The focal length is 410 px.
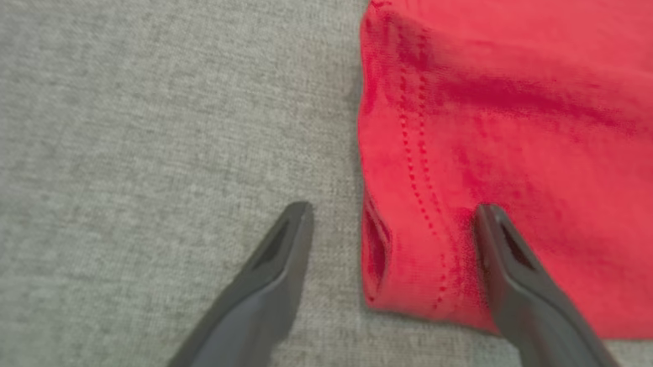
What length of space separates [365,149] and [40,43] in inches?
3.27

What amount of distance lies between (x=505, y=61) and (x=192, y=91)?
0.274ft

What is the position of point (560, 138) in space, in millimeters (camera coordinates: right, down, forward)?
(67, -13, 111)

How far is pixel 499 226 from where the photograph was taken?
0.089 metres

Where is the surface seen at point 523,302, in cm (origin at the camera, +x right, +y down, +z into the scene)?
(3.7, 2.2, 7.2)

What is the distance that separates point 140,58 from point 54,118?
0.025 meters

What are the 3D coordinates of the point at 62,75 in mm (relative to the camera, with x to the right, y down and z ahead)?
(-62, -26, 104)

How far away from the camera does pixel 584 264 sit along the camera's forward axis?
3.86 inches

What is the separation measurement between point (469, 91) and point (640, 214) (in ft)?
0.194

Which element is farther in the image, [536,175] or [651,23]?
[651,23]

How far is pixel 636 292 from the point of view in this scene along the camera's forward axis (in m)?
0.095

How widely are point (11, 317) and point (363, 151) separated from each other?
0.256ft

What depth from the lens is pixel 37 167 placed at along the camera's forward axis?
0.093m

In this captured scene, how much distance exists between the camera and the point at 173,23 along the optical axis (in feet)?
0.386

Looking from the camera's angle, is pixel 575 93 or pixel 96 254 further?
pixel 575 93

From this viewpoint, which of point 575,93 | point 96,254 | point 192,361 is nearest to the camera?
point 192,361

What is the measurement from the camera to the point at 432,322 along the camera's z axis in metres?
0.090

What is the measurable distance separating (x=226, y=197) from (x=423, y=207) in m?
0.046

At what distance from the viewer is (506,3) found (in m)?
0.153

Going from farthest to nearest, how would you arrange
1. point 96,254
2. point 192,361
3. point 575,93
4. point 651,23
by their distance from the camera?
point 651,23, point 575,93, point 96,254, point 192,361

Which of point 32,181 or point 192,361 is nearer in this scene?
point 192,361

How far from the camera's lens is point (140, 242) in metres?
0.089

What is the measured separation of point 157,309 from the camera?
3.27 inches
